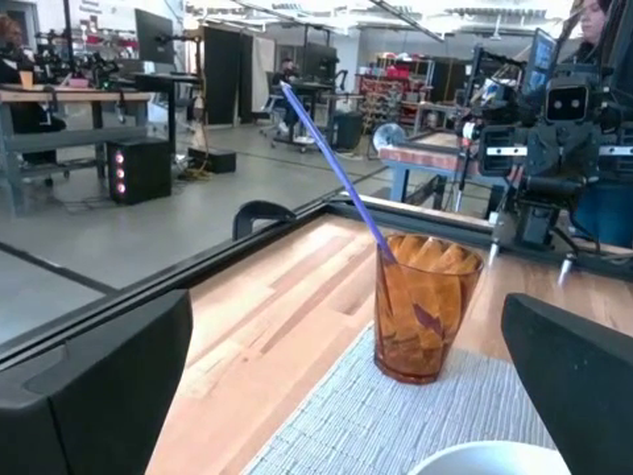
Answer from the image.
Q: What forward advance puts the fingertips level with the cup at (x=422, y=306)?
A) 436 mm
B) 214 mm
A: B
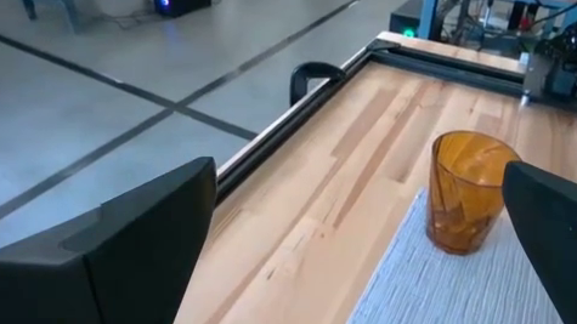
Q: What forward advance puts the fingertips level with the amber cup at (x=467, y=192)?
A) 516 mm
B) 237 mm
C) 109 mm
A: B
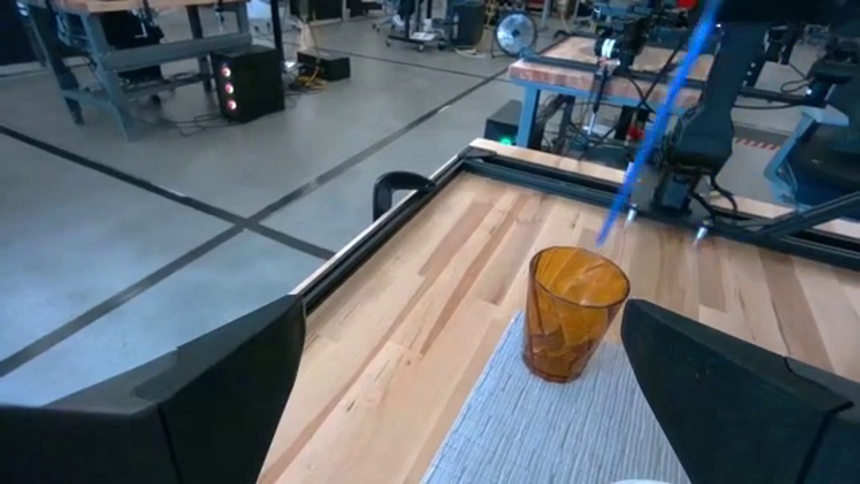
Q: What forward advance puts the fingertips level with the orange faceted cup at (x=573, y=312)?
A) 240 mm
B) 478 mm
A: A
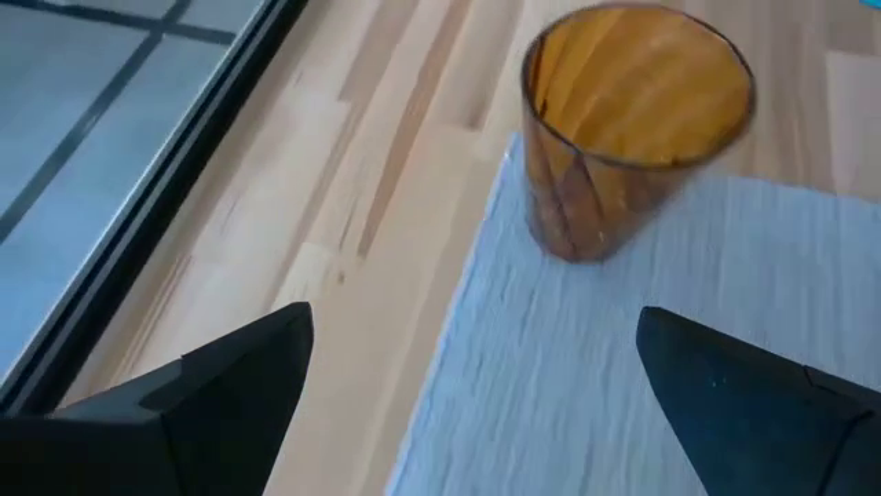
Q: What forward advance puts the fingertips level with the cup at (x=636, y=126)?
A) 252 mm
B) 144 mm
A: B
